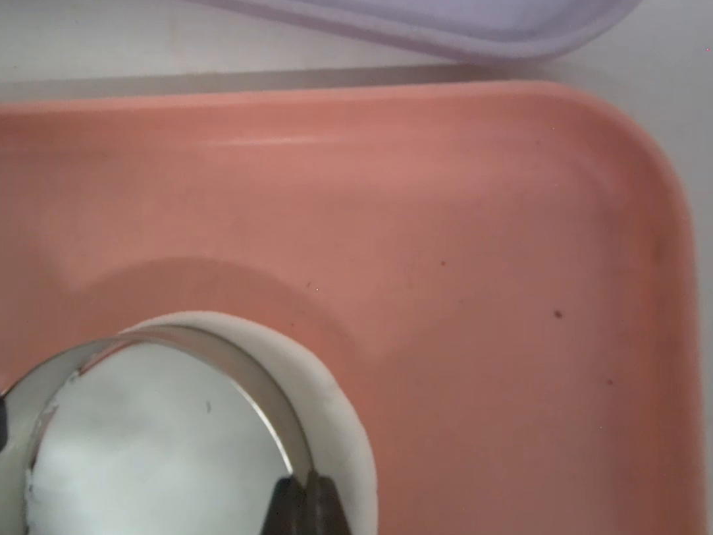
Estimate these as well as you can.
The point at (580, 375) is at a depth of 11.5 centimetres.
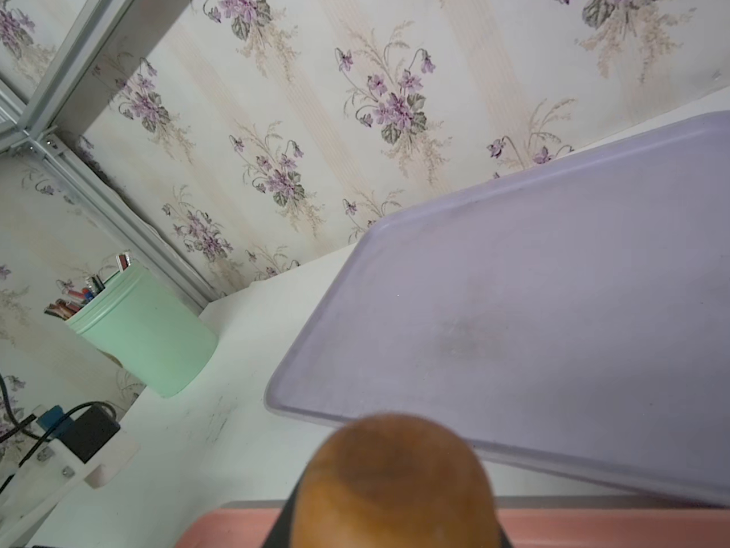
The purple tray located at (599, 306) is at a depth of 23.4 centimetres.
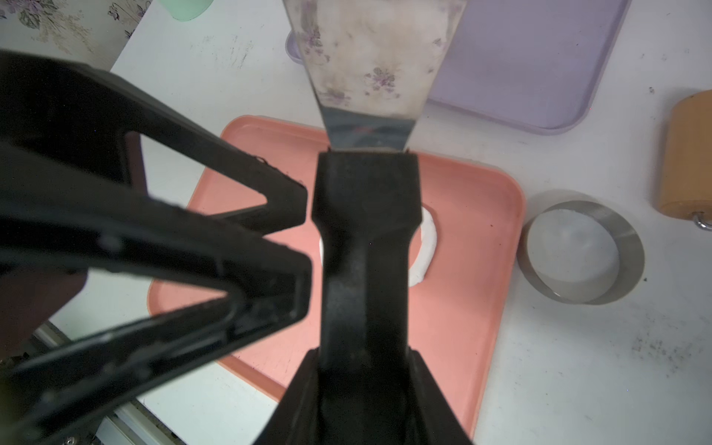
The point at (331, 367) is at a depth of 7.4 centimetres.
